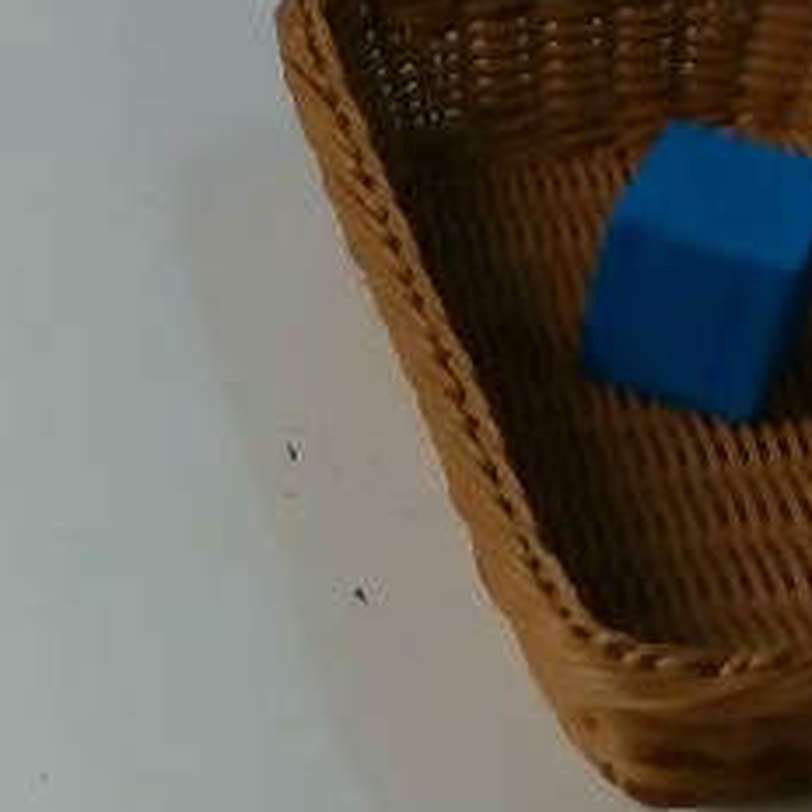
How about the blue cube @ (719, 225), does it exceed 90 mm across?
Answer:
No.
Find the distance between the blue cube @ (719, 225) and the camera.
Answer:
54.2 cm.
